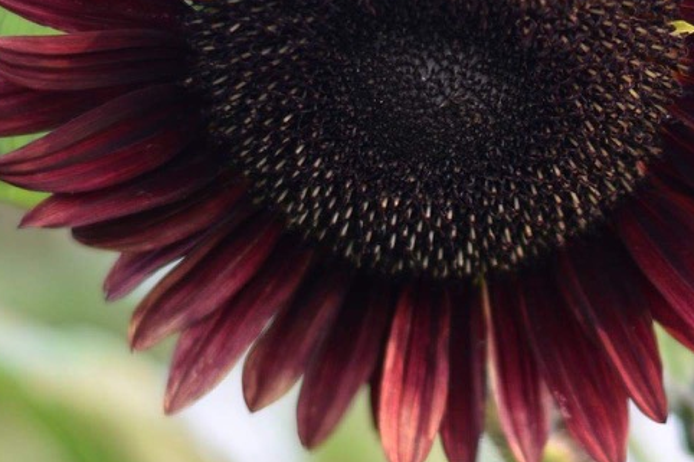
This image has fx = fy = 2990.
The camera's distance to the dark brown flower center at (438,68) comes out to 485 mm.
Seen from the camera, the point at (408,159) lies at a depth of 482 mm.
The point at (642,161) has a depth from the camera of 482 mm.
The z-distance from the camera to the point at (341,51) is 484 mm.
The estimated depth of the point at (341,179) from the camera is 482 mm.
